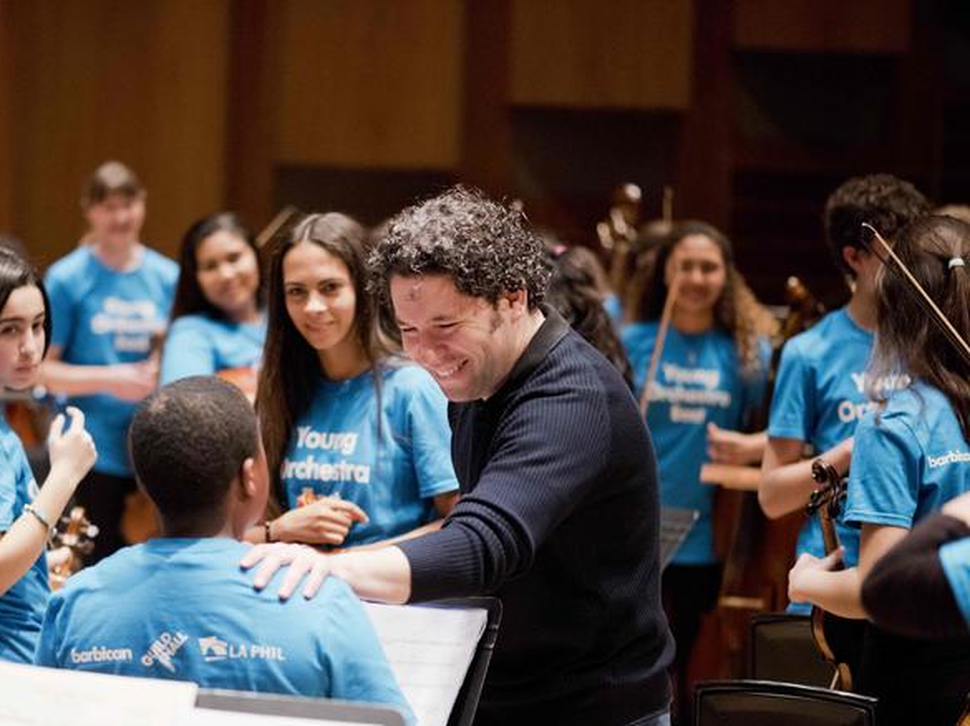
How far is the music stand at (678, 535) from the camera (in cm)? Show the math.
Opposite edges: (665, 506), (664, 568)
True size ≈ 16.4 cm
Size in pixels = √((665 - 664)² + (568 - 506)²) = 62 px
Focal length ≈ 3370 px
Distance = focal length × true size / size in pixels = 3370 × 16.4 / 62 = 891.4 cm
